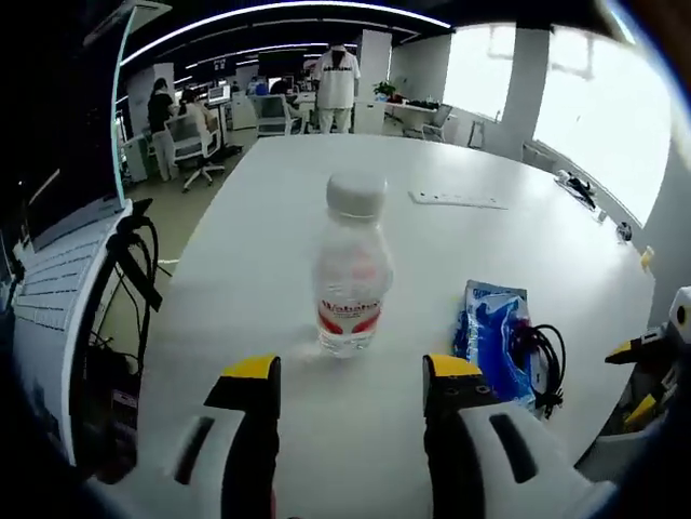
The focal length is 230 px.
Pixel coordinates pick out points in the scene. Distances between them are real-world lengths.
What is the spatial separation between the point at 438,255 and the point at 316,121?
2718 millimetres

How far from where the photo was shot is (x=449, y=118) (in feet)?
8.776

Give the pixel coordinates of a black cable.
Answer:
(543, 362)

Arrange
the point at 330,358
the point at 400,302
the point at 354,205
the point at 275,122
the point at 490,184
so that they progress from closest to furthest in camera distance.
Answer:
the point at 354,205, the point at 330,358, the point at 400,302, the point at 490,184, the point at 275,122

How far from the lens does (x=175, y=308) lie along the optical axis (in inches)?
9.21

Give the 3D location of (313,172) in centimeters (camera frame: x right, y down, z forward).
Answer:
(-9.7, -21.6, 54.4)

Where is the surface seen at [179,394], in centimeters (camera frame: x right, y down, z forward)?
(-18.6, 14.7, 15.9)

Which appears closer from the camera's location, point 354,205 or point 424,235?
point 354,205

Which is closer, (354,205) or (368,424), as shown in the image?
(354,205)

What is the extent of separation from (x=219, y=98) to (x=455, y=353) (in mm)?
3585

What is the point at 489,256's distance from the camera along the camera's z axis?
0.353 m

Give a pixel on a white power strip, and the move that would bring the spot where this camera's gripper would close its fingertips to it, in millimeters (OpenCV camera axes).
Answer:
(459,199), offset (264, -192, 375)

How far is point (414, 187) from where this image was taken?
20.35 inches

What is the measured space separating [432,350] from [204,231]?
1.341 ft

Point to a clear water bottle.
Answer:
(351,270)

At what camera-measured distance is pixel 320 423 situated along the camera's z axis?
168 mm

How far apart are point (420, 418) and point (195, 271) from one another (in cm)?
34.8

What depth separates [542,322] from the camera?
250mm

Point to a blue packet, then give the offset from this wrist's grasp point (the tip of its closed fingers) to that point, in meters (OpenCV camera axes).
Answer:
(492, 324), offset (0.165, 0.027, 0.095)

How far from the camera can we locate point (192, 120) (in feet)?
5.222

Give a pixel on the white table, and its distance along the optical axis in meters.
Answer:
(324, 433), 0.161 meters

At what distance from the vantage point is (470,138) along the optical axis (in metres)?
2.694
